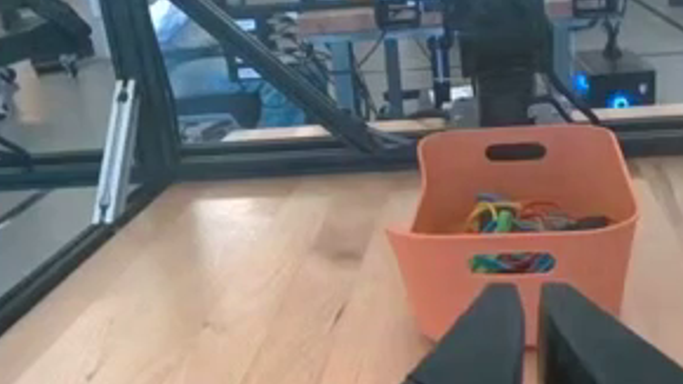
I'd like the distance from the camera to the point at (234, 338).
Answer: It's 0.49 m away.
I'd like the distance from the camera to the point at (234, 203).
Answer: It's 0.73 m away.
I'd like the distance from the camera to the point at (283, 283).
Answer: It's 0.56 m away.
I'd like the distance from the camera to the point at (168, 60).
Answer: It's 0.84 m away.
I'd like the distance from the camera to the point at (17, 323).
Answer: It's 0.55 m away.
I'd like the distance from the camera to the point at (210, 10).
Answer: It's 0.74 m away.
